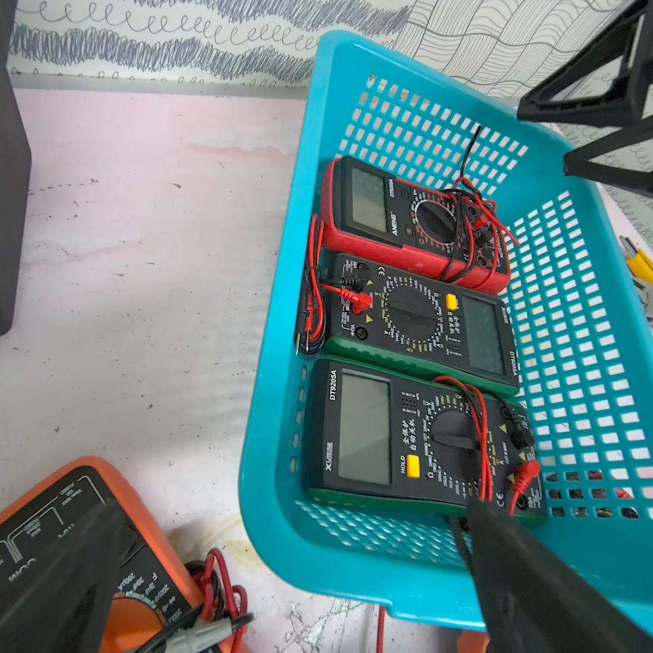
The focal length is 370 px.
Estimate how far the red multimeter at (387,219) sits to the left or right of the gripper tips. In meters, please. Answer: 0.080 m right
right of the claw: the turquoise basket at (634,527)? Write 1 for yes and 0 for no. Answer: 1
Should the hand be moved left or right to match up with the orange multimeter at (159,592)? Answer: Left
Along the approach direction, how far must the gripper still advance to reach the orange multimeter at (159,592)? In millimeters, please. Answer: About 32 mm
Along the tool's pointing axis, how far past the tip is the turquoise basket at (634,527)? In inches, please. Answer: About 3.2 in
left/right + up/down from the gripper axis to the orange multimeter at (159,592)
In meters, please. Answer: 0.061 m left, 0.090 m down
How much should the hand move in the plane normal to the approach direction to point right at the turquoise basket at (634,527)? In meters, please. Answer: 0.203 m right, 0.116 m down
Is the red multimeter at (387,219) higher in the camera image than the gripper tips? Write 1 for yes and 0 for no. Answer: 1
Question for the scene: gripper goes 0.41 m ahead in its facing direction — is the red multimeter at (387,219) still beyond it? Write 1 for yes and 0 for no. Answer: 0
